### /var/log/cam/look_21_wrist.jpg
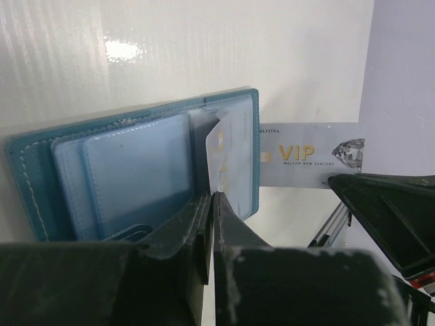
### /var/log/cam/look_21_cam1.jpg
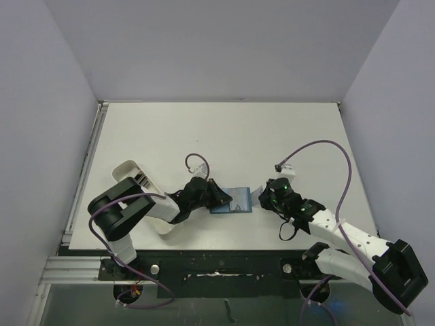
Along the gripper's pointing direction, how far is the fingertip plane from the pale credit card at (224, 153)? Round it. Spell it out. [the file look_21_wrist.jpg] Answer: Three centimetres
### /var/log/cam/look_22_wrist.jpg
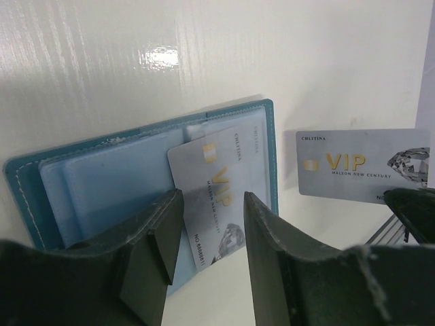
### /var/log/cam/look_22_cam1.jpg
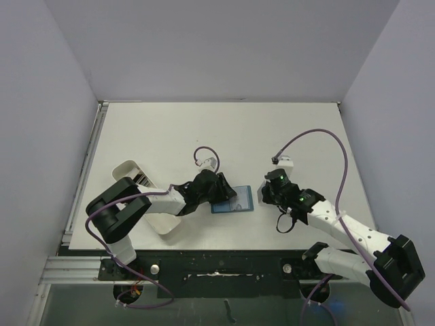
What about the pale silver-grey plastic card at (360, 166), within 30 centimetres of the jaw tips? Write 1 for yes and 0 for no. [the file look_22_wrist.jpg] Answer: 1
